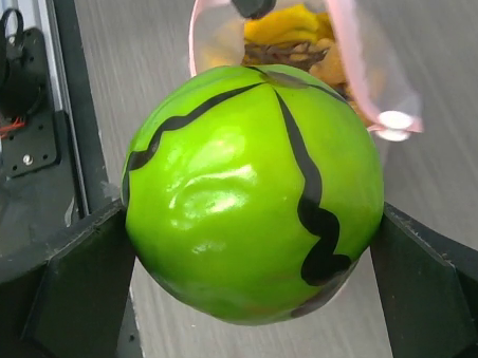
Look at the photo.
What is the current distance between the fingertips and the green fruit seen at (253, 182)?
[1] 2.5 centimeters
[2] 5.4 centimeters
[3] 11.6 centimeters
[2]
